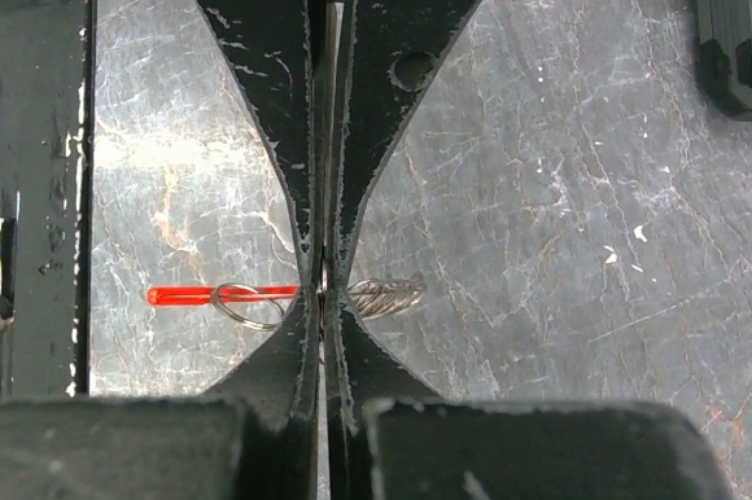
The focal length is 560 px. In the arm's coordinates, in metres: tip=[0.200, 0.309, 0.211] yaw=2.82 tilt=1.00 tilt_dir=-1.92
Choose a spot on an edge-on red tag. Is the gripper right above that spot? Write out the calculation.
Edge-on red tag: at (199, 294)
Going straight down, the gripper lands at: (313, 296)
Error right in the picture: about -0.071 m
Error up in the picture: about 0.001 m
Picture right, in the arm's axes = (cos(yaw), sin(yaw)) = (cos(2.82), sin(2.82)) = (-0.949, 0.316)
Picture up, in the arm's axes = (-sin(yaw), cos(yaw)) = (-0.316, -0.949)
Move = error right * picture right + error up * picture up = -0.071 * (-0.949, 0.316) + 0.001 * (-0.316, -0.949) = (0.067, -0.023) m
Target = tip + move = (0.200, 0.309) + (0.067, -0.023) = (0.267, 0.286) m
Distance to move = sqrt(0.067^2 + (-0.023)^2) = 0.071 m
Lined up (within 0.02 m)? 0.071 >= 0.02, so no
